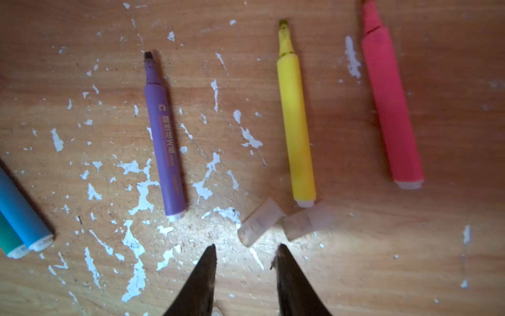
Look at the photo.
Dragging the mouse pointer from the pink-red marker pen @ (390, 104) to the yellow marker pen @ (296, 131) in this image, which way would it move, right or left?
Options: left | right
left
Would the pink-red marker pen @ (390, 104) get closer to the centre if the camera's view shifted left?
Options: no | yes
no
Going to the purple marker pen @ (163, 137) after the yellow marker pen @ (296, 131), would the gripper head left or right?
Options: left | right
left
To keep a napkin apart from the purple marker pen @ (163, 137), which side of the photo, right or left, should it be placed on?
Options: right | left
right
